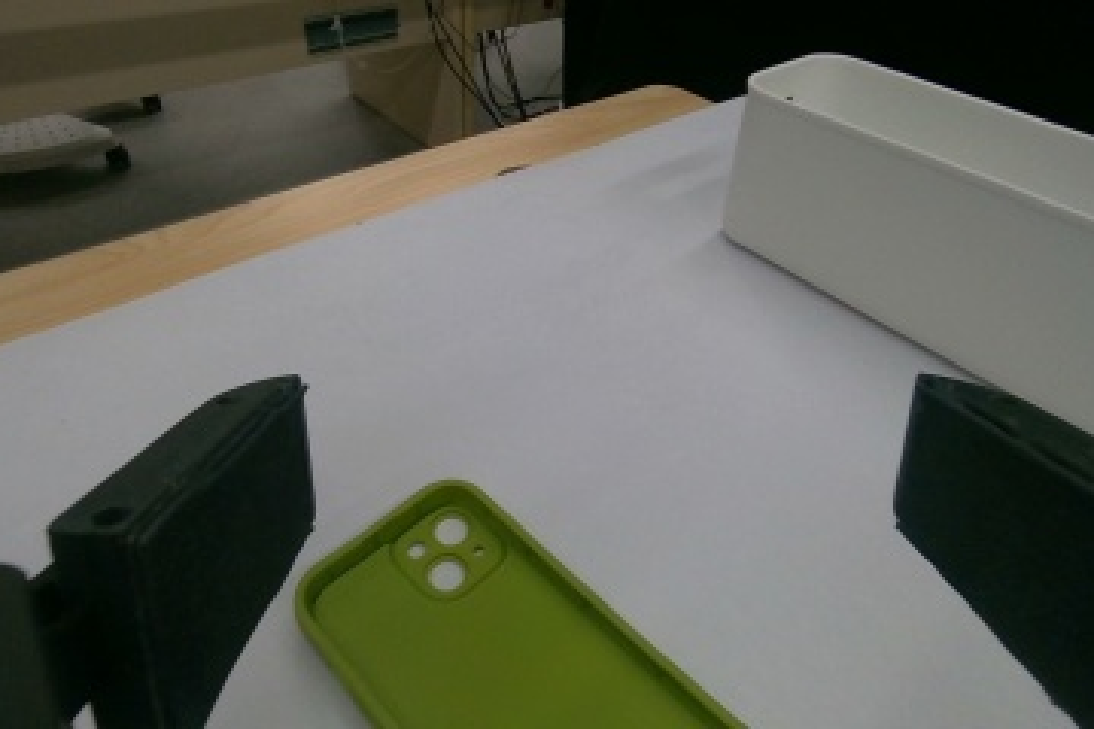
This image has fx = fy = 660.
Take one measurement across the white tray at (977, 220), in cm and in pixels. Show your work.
Real span ≈ 12.9 cm
Edge pixels: (927, 346), (1043, 122)
Span in the image = √((1043 - 927)² + (346 - 122)²) = 252 px
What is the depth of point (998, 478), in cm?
7.6
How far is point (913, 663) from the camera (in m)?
0.220
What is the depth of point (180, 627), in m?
0.063
